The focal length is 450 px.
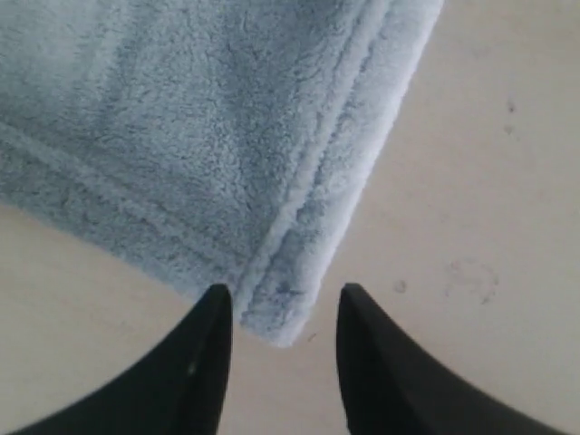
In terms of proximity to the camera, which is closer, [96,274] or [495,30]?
[495,30]

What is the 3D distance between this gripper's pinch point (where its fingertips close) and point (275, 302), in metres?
0.021

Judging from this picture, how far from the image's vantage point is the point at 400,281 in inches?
5.34

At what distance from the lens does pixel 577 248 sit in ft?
0.417

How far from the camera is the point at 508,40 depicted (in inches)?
4.74

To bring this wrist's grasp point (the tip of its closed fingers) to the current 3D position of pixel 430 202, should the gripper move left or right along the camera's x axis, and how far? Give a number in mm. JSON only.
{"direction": "right", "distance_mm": 42}

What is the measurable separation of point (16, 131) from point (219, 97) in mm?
67

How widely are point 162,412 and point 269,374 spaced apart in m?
0.089

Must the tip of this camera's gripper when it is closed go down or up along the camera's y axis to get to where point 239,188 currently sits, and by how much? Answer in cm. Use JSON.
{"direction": "up", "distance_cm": 3.5}

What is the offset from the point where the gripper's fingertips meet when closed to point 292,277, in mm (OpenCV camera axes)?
(2, -7, 18)

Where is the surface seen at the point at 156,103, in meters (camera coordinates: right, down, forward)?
(-0.040, -0.028, 0.135)

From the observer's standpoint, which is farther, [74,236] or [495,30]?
[74,236]

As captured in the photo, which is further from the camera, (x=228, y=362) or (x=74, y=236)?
(x=74, y=236)

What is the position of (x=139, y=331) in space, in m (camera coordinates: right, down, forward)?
(-0.050, 0.045, 0.150)

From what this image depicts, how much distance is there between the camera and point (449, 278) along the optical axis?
0.438 ft

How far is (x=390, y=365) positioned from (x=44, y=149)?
0.400ft

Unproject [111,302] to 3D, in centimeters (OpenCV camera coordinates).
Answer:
(-5.9, 3.5, 15.0)

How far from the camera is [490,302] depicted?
0.133 meters

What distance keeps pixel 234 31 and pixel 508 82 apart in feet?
0.254

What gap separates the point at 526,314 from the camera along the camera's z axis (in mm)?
132

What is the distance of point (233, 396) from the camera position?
0.492ft

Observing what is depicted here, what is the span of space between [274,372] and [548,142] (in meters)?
0.107

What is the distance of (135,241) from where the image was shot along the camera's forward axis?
143 millimetres

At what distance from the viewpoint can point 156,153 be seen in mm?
138

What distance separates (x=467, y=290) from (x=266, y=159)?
0.233ft
